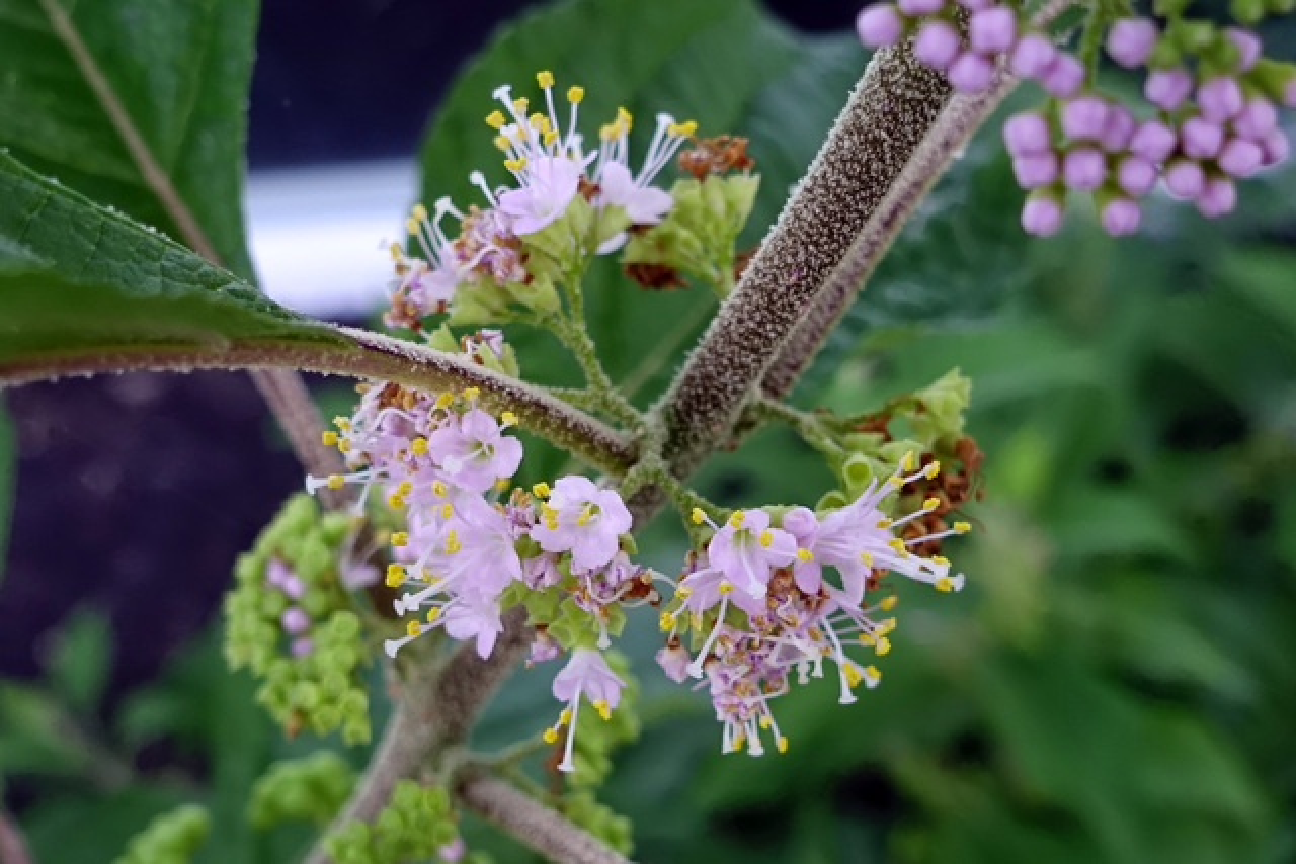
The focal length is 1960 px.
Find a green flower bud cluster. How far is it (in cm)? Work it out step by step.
Location: (282, 618)
Endpoints: (284, 504), (318, 733)
Apparent size = sqrt((318 - 284)**2 + (733 - 504)**2) = 232 px
Real size ~ 1.4 cm
Depth = focal length * real size / apparent size = 1960 * 1.4 / 232 = 11.8 cm
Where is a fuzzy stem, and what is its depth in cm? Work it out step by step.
Location: (798, 253)
Endpoints: (636, 516), (920, 67)
Apparent size = sqrt((920 - 636)**2 + (516 - 67)**2) = 531 px
Real size ~ 2.6 cm
Depth = focal length * real size / apparent size = 1960 * 2.6 / 531 = 9.6 cm
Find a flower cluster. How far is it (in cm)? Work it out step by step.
Location: (491, 535)
Endpoints: (361, 401), (620, 688)
Apparent size = sqrt((620 - 361)**2 + (688 - 401)**2) = 387 px
Real size ~ 2.0 cm
Depth = focal length * real size / apparent size = 1960 * 2.0 / 387 = 10.1 cm
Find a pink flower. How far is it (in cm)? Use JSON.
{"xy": [588, 686], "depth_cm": 10.5}
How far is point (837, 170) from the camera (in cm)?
9.6
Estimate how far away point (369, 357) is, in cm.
9.1
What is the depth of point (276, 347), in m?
0.088
